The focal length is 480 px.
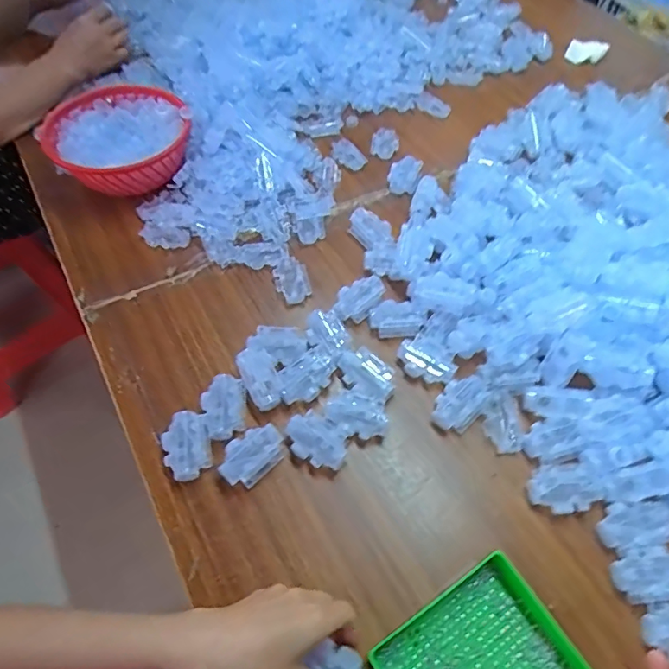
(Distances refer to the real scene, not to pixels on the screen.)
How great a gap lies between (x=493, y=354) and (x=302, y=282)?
0.25 metres

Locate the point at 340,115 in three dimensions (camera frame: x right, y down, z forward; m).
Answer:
(0.011, -0.367, 0.812)

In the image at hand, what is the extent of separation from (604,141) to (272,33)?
22.04 inches

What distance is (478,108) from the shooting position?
0.84 metres

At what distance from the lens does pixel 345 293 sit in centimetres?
60.2

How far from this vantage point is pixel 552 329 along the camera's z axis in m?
0.53

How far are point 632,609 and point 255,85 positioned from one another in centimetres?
81.3

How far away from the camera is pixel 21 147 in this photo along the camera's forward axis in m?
0.73

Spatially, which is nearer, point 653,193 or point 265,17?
point 653,193

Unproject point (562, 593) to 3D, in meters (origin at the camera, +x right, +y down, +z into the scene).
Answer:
(0.214, 0.243, 0.455)

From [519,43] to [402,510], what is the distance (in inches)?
35.03

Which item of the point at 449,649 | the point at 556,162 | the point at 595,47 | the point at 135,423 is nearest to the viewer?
the point at 449,649

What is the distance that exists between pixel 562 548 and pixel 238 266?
1.617 feet

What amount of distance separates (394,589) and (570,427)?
0.805 ft

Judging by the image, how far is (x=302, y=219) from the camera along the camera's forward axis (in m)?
0.67

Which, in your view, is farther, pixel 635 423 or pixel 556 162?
pixel 556 162

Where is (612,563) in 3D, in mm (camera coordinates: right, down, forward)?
(265, 219, 462)

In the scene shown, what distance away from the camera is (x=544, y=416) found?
52.7 centimetres

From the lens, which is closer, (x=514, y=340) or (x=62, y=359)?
(x=514, y=340)

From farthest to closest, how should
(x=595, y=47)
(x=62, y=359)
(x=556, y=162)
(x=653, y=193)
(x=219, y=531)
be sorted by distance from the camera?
1. (x=62, y=359)
2. (x=595, y=47)
3. (x=556, y=162)
4. (x=653, y=193)
5. (x=219, y=531)

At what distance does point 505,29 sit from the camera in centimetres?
93.8

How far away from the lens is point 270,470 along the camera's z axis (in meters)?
0.51

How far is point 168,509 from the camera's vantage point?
0.48 meters
